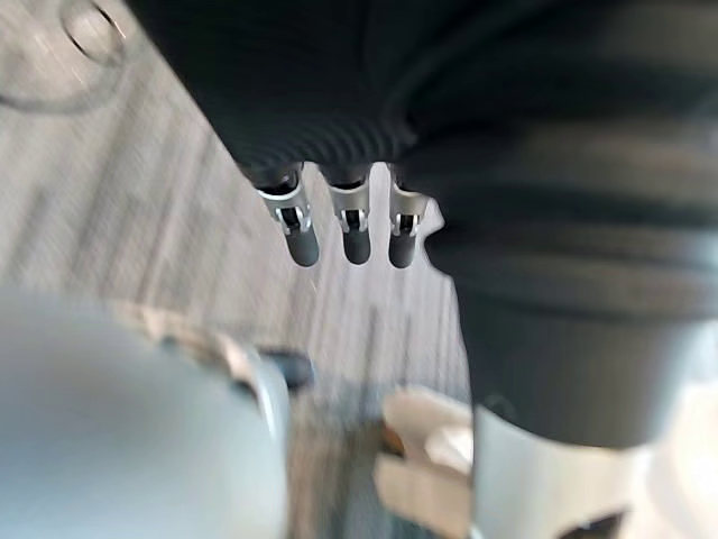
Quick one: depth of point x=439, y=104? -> About 2.1 in.
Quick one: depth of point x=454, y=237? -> About 2.5 in.
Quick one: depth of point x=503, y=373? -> About 2.7 in.
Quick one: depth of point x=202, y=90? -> About 2.6 in.
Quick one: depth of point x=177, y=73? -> About 2.5 in.
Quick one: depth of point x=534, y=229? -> About 2.1 in.
